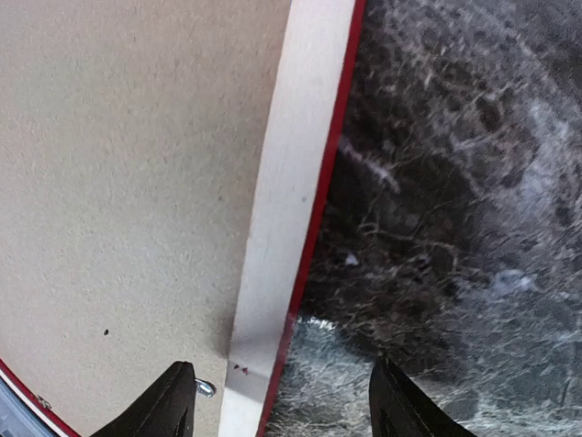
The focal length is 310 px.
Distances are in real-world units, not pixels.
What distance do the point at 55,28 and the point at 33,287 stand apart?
0.455 feet

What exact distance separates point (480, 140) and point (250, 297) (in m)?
0.08

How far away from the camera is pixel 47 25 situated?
97 mm

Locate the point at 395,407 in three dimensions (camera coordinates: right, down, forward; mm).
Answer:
(30, 53, 75)

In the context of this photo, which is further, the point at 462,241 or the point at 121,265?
the point at 121,265

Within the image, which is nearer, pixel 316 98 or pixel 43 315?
pixel 316 98

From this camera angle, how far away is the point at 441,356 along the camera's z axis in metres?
0.10

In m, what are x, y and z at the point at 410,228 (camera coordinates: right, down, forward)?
(0.036, 0.003, 0.090)

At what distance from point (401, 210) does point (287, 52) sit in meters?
0.06

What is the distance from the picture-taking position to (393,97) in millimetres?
84

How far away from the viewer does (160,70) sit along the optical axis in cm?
8.8

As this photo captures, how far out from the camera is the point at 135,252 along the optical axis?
106mm

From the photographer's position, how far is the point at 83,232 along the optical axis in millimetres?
112

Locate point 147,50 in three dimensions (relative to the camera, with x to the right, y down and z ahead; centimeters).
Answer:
(-4.8, -5.7, 8.8)

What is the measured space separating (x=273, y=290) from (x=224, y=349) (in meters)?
0.04

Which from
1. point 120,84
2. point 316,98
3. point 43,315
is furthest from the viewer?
point 43,315

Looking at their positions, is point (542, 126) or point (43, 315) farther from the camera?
point (43, 315)

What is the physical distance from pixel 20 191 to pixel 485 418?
243mm

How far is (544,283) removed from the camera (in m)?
0.08

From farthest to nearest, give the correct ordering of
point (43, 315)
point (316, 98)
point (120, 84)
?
point (43, 315) > point (120, 84) > point (316, 98)

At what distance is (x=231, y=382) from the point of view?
9.7 cm

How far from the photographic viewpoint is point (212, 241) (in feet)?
0.32

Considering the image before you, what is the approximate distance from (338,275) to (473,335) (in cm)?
5.3
